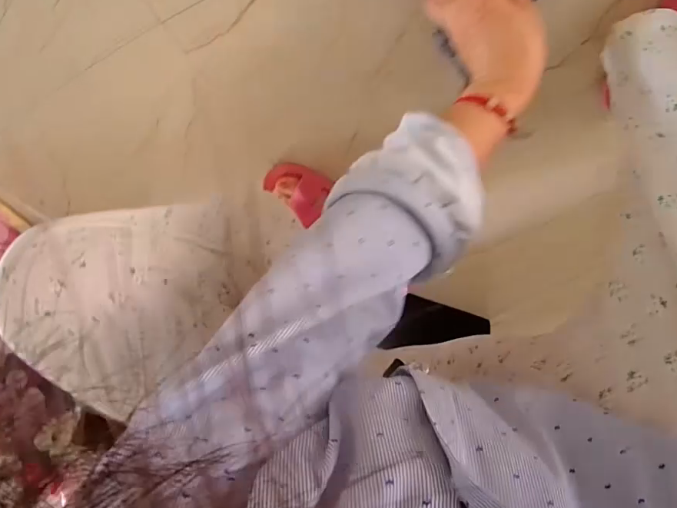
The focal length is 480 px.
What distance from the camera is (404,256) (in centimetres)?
29.1

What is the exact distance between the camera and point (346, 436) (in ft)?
0.728

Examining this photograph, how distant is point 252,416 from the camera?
22.0 centimetres

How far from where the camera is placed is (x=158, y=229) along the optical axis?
435mm

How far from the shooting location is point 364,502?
17.8 cm

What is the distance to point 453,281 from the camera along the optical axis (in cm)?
86.7

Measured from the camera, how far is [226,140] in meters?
0.577

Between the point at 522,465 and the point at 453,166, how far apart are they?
182 millimetres

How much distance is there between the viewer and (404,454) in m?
0.198

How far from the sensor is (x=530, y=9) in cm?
30.2

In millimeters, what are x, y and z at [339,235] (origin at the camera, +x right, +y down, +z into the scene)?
(1, -11, 281)

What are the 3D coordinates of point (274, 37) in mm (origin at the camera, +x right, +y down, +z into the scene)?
(-66, -217, 444)

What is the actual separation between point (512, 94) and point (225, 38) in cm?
30.3

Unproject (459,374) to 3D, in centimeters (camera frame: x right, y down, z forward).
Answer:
(10.6, 10.9, 40.7)
